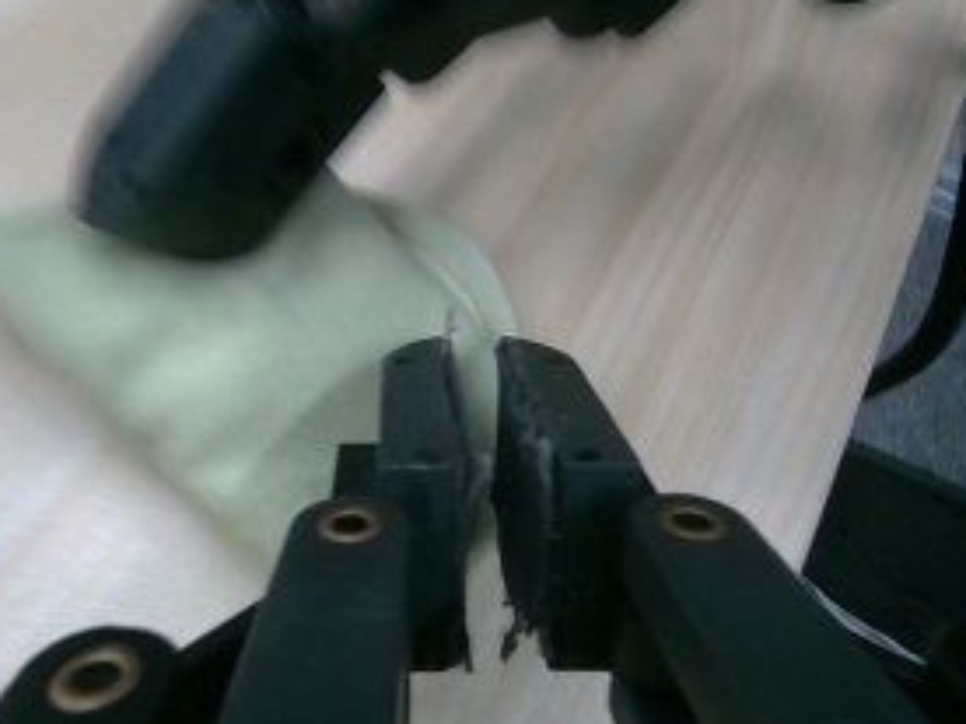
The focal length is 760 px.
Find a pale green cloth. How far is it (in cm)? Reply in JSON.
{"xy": [225, 351], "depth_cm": 9.7}
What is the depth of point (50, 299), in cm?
9.7
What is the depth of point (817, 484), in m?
0.137
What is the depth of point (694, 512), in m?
0.067
